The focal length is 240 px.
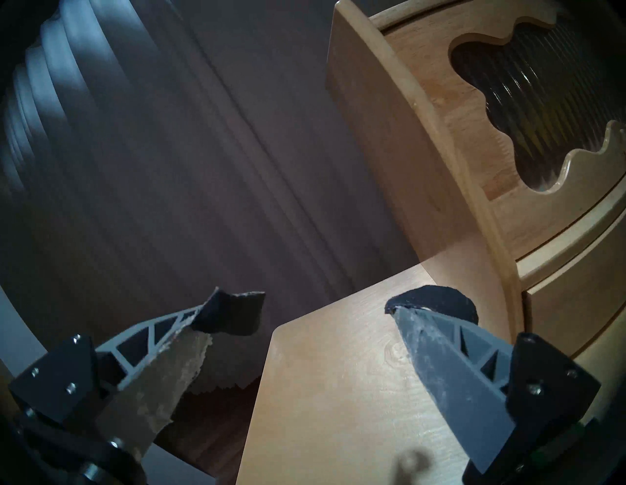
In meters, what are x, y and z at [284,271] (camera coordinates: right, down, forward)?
(-0.119, 0.145, 1.122)

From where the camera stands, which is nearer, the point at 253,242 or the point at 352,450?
the point at 352,450

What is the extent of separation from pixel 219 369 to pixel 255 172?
1247mm

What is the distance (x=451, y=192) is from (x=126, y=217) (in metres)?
1.380

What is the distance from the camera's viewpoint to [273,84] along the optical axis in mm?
844

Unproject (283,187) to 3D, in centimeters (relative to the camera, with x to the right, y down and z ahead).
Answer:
(-11.0, -22.2, 97.8)

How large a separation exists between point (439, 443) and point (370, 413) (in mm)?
98

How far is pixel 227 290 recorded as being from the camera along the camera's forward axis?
3.885ft

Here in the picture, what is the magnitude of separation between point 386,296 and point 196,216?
3.024ft

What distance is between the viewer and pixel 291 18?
2.469 feet

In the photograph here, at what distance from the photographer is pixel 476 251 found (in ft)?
0.535

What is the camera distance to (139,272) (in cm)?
118.9

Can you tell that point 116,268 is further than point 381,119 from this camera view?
Yes

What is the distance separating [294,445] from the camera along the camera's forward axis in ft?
0.990

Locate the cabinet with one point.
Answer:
(389,152)

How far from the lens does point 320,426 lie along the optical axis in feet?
1.014

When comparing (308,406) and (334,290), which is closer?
(308,406)

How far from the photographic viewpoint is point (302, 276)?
44.28 inches
